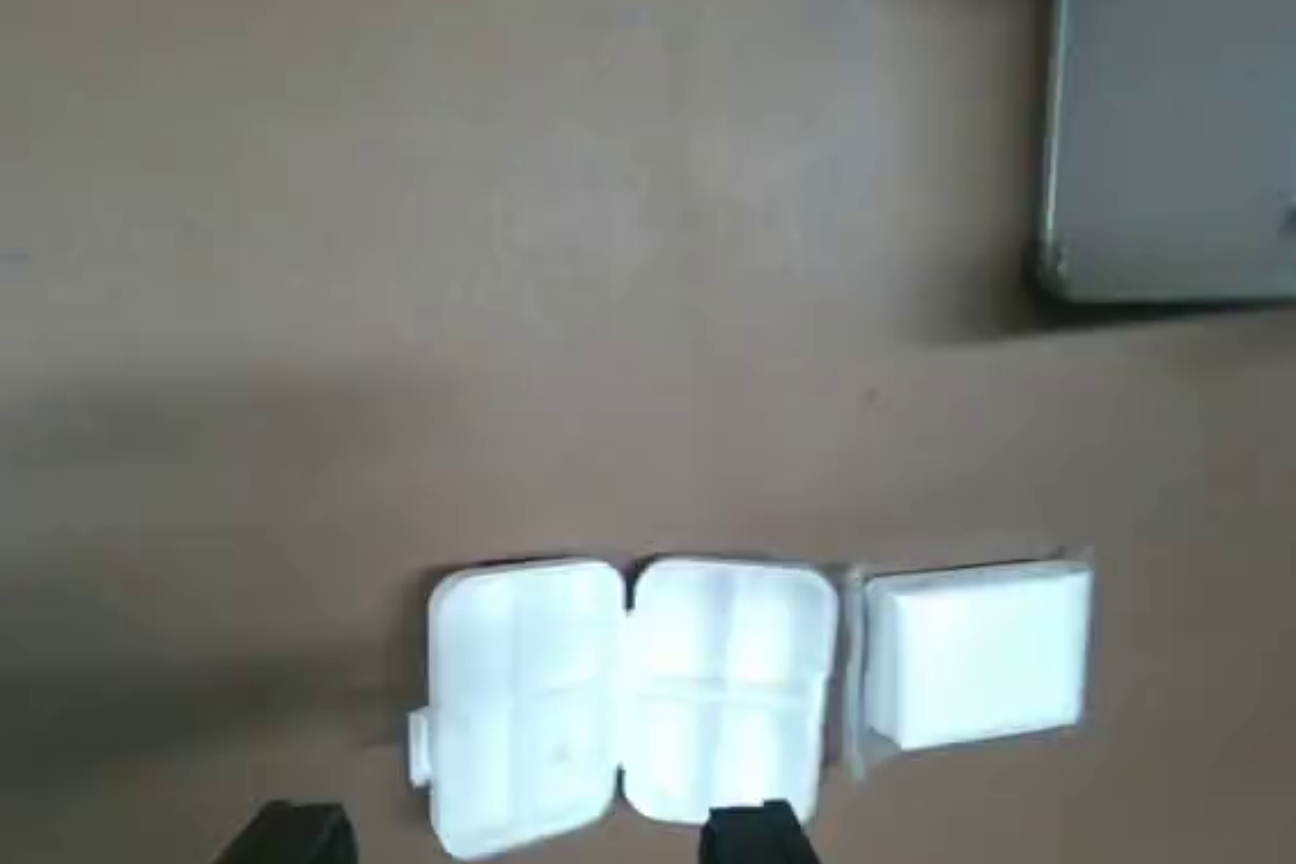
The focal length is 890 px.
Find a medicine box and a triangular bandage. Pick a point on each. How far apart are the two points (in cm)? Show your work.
Medicine box: pixel (631, 700), depth ≈ 34.7 cm
Triangular bandage: pixel (976, 652), depth ≈ 36.0 cm
Gap across the image ≈ 14.2 cm
Depth gap = 36.0 − 34.7 = 1.3 cm
Total distance = √(gap across the image² + depth gap²) = √(14.2² + 1.3²) = 14.3 cm
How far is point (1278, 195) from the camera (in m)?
0.25
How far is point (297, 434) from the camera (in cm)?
30.5
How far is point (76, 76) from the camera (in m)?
0.27
